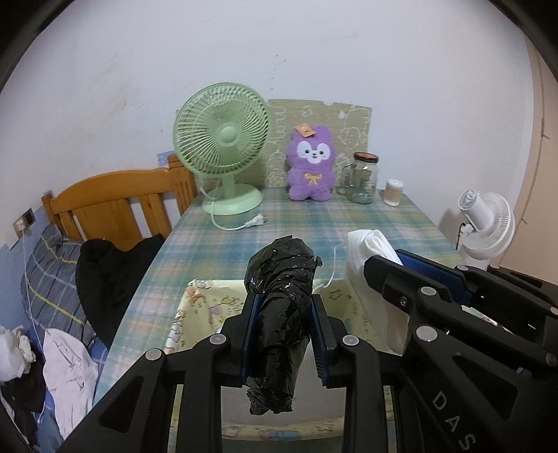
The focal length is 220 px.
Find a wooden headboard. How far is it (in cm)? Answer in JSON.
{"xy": [115, 202], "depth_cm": 63.5}
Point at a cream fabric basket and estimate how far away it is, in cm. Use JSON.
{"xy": [195, 310], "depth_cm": 21.1}
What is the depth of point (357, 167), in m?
0.531
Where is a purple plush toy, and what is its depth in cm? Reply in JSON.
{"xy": [310, 164], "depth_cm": 53.6}
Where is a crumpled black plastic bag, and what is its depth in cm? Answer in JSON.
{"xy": [283, 300], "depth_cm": 9.2}
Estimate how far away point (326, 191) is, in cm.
57.5
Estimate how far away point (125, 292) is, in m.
0.591
